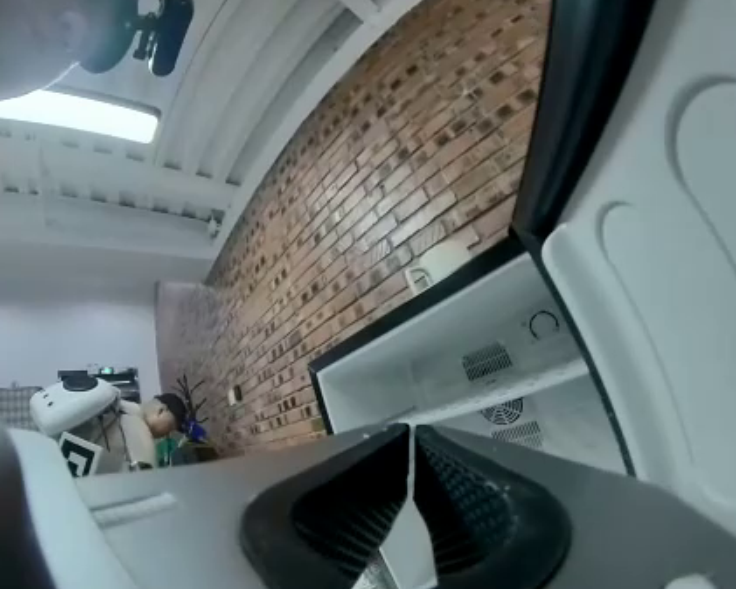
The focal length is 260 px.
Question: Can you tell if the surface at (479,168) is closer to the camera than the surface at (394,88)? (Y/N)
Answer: Y

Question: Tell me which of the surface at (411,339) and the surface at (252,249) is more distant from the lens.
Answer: the surface at (252,249)

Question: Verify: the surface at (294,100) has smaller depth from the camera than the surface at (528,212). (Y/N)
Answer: N

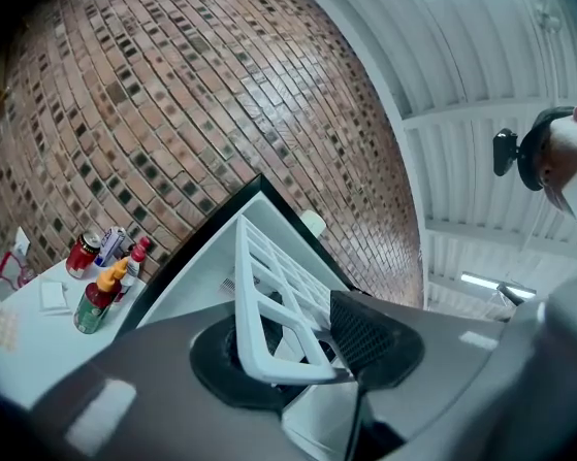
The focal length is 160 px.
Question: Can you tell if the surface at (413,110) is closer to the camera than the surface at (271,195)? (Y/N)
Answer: N

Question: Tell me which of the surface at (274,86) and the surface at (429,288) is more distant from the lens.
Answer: the surface at (429,288)

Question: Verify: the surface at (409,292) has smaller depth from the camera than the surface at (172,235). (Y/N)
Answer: N

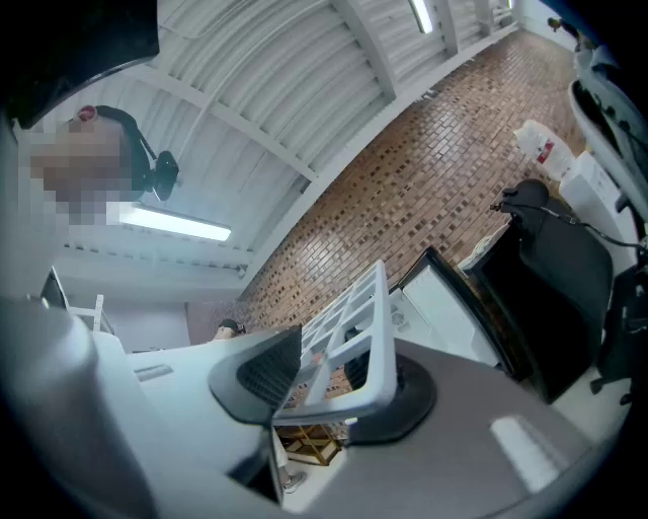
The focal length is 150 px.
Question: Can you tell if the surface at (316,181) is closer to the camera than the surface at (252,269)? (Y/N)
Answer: Y

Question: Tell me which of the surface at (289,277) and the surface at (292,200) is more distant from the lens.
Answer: the surface at (292,200)

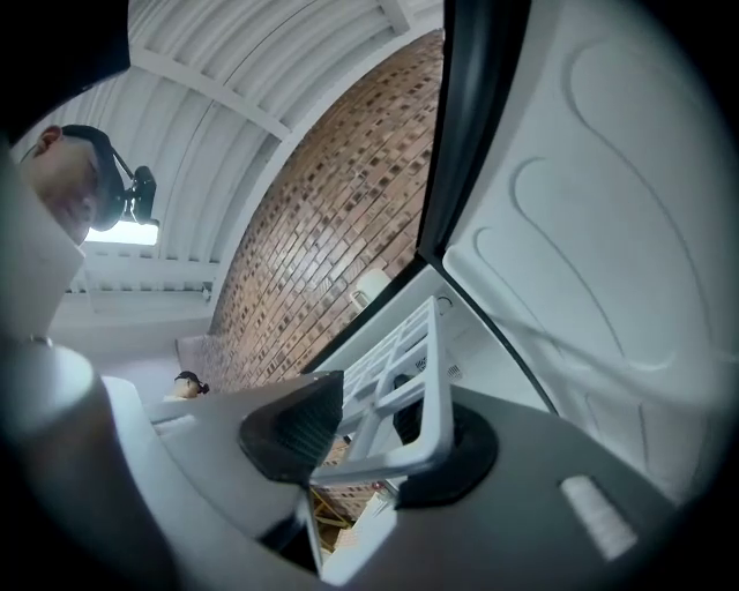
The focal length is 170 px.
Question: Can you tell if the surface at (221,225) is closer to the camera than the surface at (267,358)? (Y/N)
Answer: N

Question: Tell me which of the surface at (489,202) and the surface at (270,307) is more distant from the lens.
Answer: the surface at (270,307)

